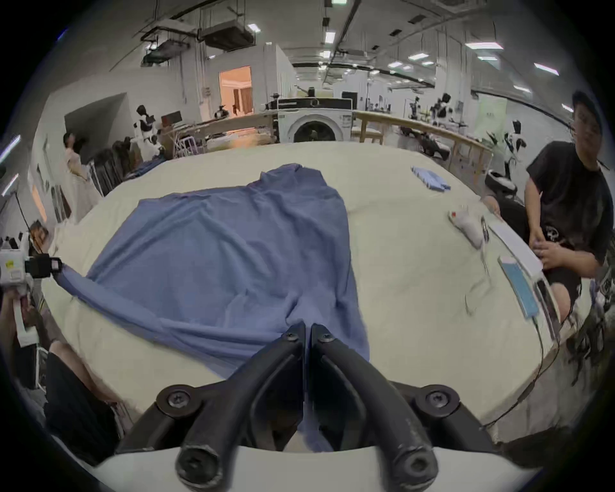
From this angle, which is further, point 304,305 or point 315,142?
point 315,142

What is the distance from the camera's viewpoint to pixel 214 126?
4.095 ft

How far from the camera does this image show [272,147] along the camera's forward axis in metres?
0.849

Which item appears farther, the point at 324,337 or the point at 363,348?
the point at 363,348

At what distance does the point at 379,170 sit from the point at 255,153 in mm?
556

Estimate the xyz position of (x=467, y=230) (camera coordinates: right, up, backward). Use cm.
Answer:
(36.4, 3.6, -30.8)

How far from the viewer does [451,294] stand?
0.219m

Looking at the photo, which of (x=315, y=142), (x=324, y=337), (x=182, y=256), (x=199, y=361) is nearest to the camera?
(x=324, y=337)

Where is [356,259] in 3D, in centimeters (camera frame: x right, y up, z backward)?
(7.7, -2.1, -27.7)

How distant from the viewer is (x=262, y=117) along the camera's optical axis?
126.4 cm

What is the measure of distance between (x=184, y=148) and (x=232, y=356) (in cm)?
496.9

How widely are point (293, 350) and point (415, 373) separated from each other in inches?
6.68

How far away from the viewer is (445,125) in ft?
8.229

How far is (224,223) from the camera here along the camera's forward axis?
33.2 cm

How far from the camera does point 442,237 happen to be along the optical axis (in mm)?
312

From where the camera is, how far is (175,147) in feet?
10.687

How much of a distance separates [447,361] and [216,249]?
15.04 inches

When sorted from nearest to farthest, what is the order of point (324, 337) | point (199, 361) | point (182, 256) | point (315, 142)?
point (324, 337)
point (199, 361)
point (182, 256)
point (315, 142)

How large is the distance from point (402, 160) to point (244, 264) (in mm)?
797

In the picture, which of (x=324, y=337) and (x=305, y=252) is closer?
(x=324, y=337)

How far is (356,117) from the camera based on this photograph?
119.6 centimetres

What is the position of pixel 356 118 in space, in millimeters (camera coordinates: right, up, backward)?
(401, 1044, -1227)

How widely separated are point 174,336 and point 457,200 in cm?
75.6
